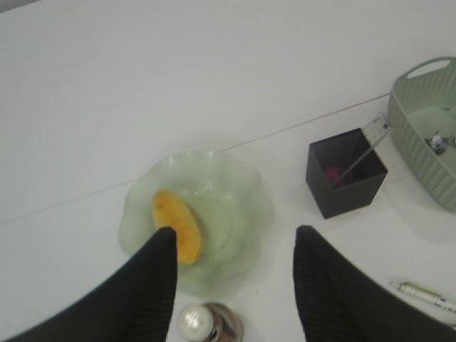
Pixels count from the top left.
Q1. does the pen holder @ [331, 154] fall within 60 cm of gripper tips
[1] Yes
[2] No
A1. [1]

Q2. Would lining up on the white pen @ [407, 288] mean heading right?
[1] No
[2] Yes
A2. [2]

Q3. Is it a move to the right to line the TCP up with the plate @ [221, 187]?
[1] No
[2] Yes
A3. [1]

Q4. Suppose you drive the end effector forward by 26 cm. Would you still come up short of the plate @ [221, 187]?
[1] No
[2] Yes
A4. [2]

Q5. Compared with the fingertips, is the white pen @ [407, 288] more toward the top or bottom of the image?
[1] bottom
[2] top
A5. [1]

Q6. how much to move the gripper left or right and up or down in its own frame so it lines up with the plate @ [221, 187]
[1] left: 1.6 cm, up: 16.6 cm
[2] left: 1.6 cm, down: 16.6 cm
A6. [2]

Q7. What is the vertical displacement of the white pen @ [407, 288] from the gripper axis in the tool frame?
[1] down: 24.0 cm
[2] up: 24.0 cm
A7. [1]

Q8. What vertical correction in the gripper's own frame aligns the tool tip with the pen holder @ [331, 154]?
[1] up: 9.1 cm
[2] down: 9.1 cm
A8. [2]

